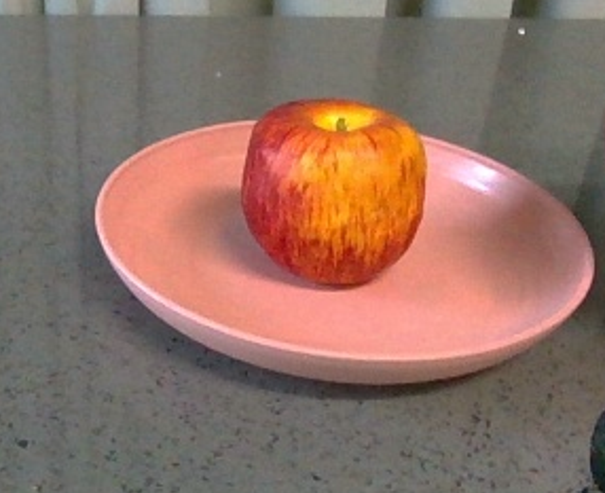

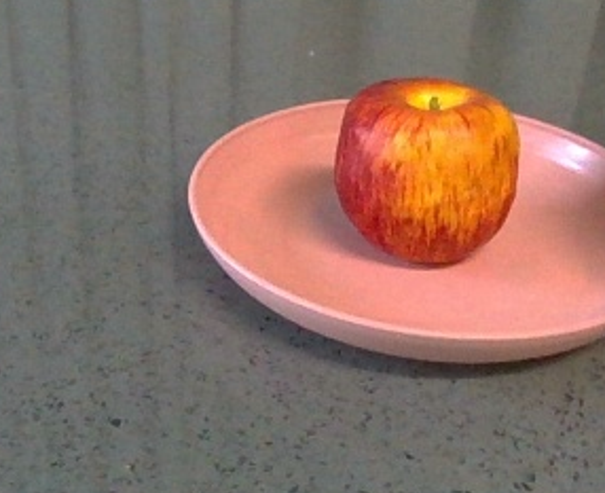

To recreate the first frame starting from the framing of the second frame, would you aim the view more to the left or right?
right

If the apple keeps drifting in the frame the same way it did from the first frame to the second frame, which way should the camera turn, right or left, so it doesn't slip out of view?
right

